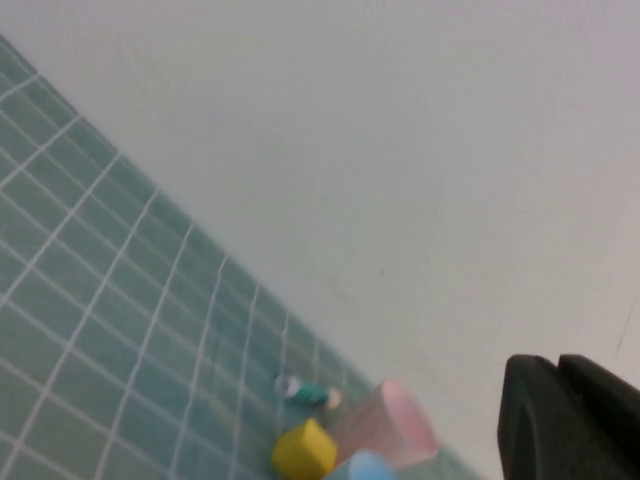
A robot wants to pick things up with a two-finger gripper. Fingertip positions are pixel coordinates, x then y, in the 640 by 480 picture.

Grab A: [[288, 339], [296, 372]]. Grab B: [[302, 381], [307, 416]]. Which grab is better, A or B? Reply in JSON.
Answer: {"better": "B", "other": "misses"}

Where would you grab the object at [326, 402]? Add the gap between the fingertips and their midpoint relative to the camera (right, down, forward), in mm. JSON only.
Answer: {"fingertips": [[301, 376], [314, 423]], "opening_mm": 50, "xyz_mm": [-13, 144, 571]}

